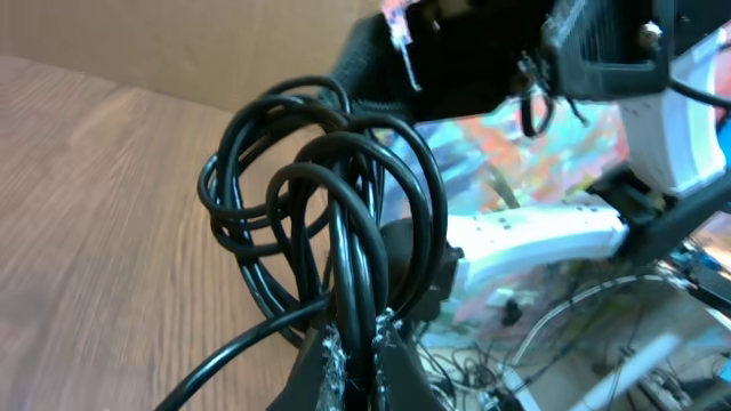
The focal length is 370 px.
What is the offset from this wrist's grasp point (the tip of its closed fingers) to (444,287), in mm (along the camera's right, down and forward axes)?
(72, 41, 245)

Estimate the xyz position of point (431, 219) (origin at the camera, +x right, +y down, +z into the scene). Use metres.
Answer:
(0.019, 0.004, 0.110)

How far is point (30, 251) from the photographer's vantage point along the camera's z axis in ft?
1.212

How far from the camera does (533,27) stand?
0.179 meters

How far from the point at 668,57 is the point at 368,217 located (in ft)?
0.427

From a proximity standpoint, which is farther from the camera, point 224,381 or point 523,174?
point 523,174

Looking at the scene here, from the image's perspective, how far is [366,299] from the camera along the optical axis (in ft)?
0.288

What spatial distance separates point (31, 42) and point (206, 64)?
279mm

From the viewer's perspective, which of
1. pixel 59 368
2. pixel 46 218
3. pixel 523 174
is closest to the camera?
pixel 59 368

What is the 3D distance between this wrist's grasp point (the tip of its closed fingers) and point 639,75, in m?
0.130

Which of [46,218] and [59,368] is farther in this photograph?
[46,218]

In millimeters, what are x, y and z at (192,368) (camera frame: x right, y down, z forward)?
(-161, 150, 340)

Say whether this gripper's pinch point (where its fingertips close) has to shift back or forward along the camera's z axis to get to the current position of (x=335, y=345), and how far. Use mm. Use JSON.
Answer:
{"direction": "back", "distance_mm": 18}

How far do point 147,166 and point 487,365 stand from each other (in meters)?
1.552

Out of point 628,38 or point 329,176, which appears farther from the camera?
point 628,38

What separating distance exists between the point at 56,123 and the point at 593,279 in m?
1.456

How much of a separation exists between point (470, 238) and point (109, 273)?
1.217ft

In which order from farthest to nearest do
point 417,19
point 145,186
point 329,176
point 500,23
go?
point 145,186, point 417,19, point 500,23, point 329,176

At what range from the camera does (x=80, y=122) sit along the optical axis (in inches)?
22.14

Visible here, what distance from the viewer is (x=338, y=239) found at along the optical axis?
0.093m

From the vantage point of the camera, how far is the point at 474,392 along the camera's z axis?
1.502 meters

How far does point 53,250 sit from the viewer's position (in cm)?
38.0

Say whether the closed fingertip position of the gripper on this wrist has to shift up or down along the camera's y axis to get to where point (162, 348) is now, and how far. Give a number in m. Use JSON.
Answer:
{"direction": "down", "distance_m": 0.100}

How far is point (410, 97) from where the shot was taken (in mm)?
221

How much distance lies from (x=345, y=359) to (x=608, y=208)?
413 mm

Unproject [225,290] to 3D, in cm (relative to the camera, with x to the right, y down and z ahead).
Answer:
(-16.1, 9.7, 42.3)

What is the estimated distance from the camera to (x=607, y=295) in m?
1.196
